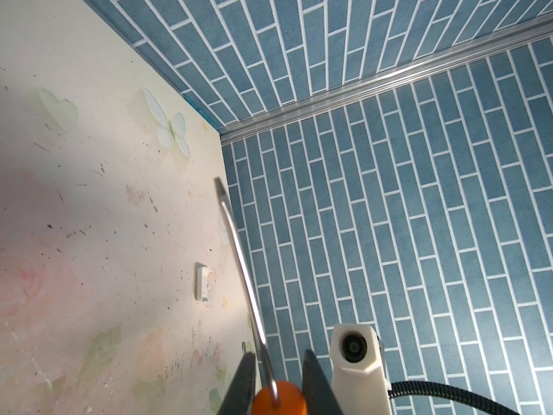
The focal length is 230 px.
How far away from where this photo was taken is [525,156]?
1.691 feet

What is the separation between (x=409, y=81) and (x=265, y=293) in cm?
61.7

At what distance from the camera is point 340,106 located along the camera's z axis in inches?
24.66

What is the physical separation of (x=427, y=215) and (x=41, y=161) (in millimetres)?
657

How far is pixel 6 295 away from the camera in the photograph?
0.524 ft

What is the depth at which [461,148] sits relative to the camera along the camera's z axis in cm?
54.6

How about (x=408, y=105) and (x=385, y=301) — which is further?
(x=408, y=105)

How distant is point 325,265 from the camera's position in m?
0.588

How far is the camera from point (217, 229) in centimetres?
49.1

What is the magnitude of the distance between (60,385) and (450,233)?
67.6cm

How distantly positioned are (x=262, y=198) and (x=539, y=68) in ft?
2.218

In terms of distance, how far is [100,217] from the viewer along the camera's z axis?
0.244 metres

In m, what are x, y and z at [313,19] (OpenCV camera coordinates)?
(0.064, -0.298, 0.425)

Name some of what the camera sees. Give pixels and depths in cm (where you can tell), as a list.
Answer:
- thin steel shaft [241,265]
- pale floral tabletop [61,215]: 20.9 cm

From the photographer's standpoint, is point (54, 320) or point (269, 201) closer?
point (54, 320)

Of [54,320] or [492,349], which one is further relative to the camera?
[492,349]

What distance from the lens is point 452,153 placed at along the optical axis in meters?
0.549

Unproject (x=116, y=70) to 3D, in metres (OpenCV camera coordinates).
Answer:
(-0.211, -0.168, 0.323)
